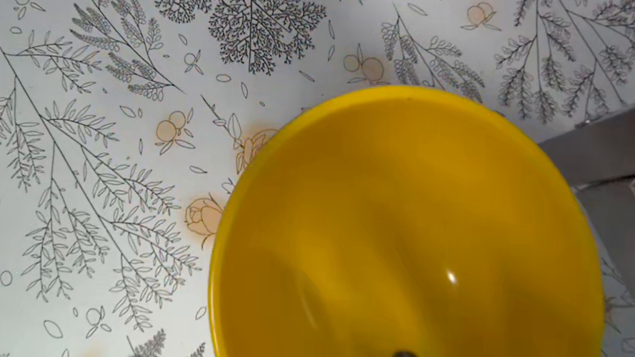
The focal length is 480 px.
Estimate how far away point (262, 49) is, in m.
0.25
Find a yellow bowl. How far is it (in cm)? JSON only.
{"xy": [483, 255], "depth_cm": 16.2}
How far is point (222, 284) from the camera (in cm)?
13.3
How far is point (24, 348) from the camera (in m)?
0.22
